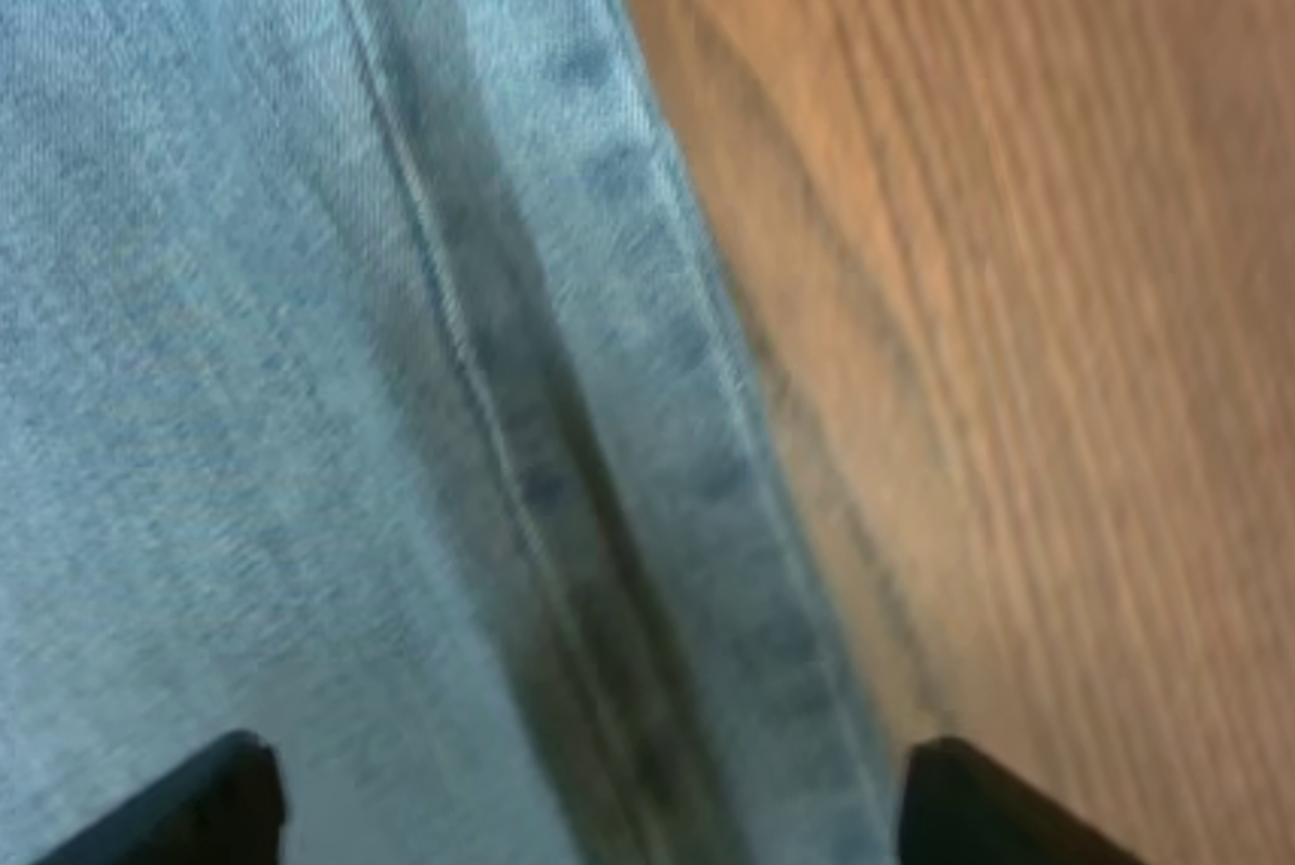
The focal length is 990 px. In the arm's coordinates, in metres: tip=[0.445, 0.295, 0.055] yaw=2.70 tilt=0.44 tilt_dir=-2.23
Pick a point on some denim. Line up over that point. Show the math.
Denim: at (195, 405)
Spot straight below the gripper: (551, 648)
Gap right in the picture ≈ -0.054 m
Gap up in the picture ≈ 0.037 m
Picture right, in the arm's axes = (cos(yaw), sin(yaw)) = (cos(2.70), sin(2.70)) = (-0.904, 0.427)
Picture up, in the arm's axes = (-sin(yaw), cos(yaw)) = (-0.427, -0.904)
Move = gap right × picture right + gap up × picture up = -0.054 × (-0.904, 0.427) + 0.037 × (-0.427, -0.904) = (0.033, -0.057) m
New position = tip + move = (0.445, 0.295) + (0.033, -0.057) = (0.478, 0.238) m
Length of the move = √(0.033² + (-0.057)²) = 0.066 m
Lined up before moving (within 0.02 m)? 0.066 ≥ 0.02, so no
